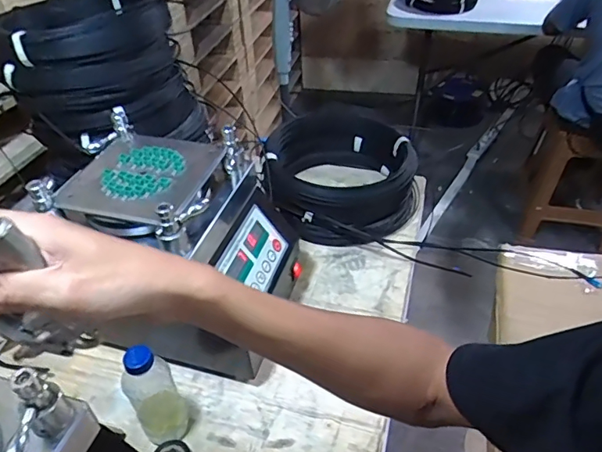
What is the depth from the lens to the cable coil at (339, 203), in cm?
98.3
